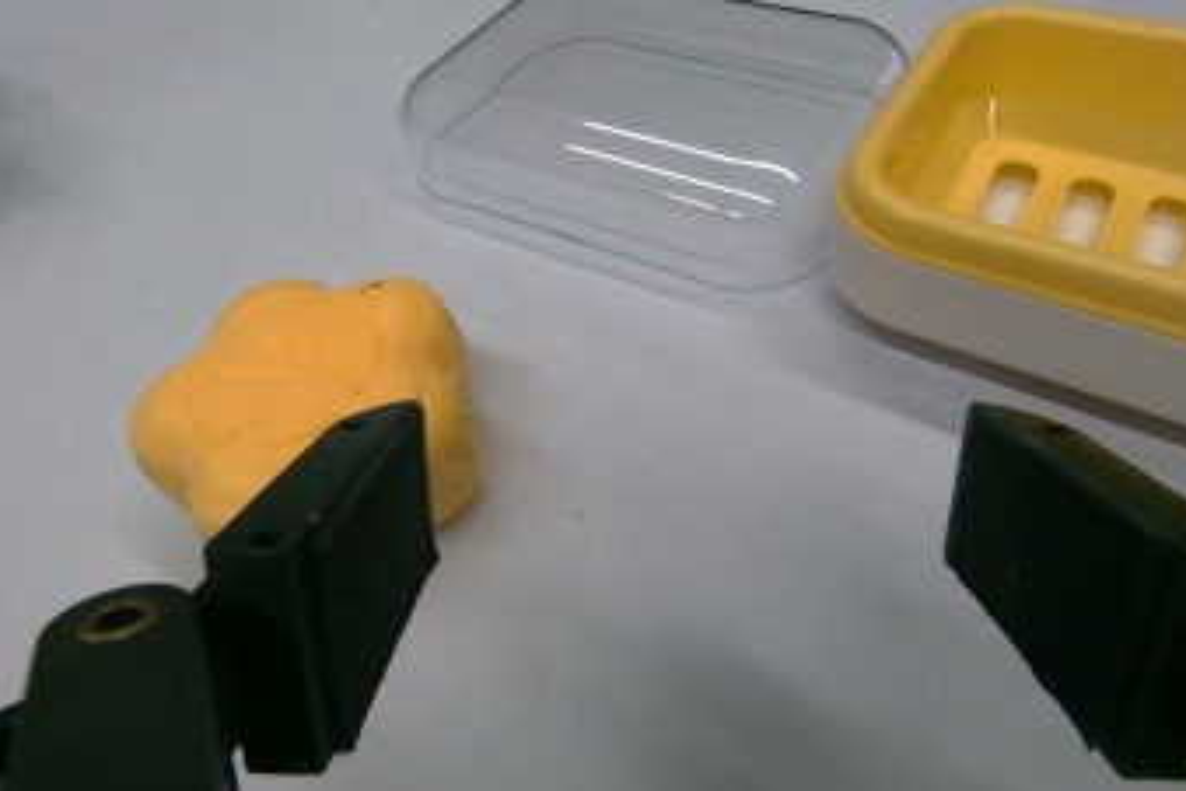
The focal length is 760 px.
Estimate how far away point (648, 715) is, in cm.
12.9
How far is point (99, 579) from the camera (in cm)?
15.6
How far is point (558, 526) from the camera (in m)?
0.153
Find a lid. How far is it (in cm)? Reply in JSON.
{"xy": [634, 131], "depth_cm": 23.2}
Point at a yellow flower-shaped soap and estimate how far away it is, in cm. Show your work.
Location: (313, 355)
Edges: (133, 412), (462, 397)
Apparent size = √((462 - 133)² + (412 - 397)²) = 329 px
True size ≈ 6.1 cm
Distance from the camera = focal length × true size / apparent size = 760 × 6.1 / 329 = 14.1 cm
